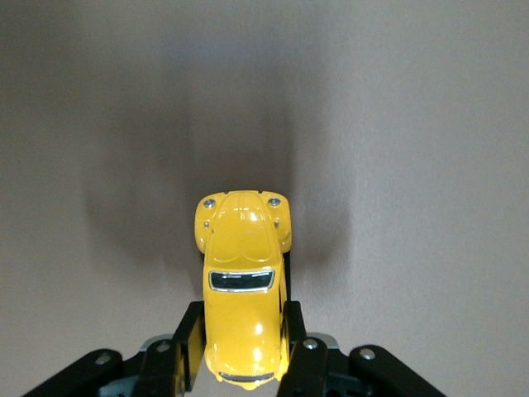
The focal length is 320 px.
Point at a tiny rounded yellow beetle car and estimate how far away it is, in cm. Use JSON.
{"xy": [242, 281], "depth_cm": 14.0}
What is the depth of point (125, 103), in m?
0.161
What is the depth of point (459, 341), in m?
0.173
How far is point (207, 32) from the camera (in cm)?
15.4
